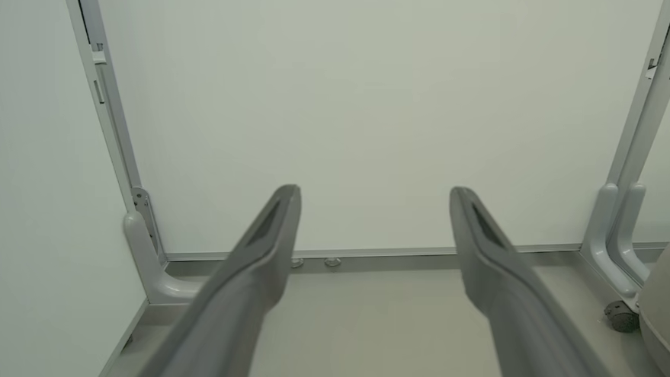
<question>From where this photo was taken, how far away is pixel column 170, row 57?
(A) 60 cm
(B) 121 cm
(C) 86 cm
(D) 172 cm</question>
<answer>A</answer>
<question>From where this photo was taken, how far away is pixel column 11, row 177?
(A) 21 cm
(B) 40 cm
(C) 74 cm</question>
<answer>B</answer>
<question>From where this photo was taken, how far away is pixel column 5, row 282?
(A) 39 cm
(B) 65 cm
(C) 180 cm
(D) 109 cm</question>
<answer>A</answer>
<question>From where this photo was taken, how far away is pixel column 322, row 81?
(A) 63 cm
(B) 112 cm</question>
<answer>A</answer>
<question>From where this photo was taken, how far away is pixel column 15, row 22?
(A) 39 cm
(B) 90 cm
(C) 138 cm
(D) 59 cm</question>
<answer>A</answer>
<question>From where this photo was taken, how far away is pixel column 224, row 116?
(A) 65 cm
(B) 32 cm</question>
<answer>A</answer>
<question>Along the viewing direction, how far away is pixel column 0, row 126?
(A) 38 cm
(B) 69 cm
(C) 126 cm</question>
<answer>A</answer>
<question>Find the distance between pixel column 322, row 81 and pixel column 0, row 126.
(A) 41 cm
(B) 10 cm
(C) 86 cm
(D) 20 cm</question>
<answer>A</answer>
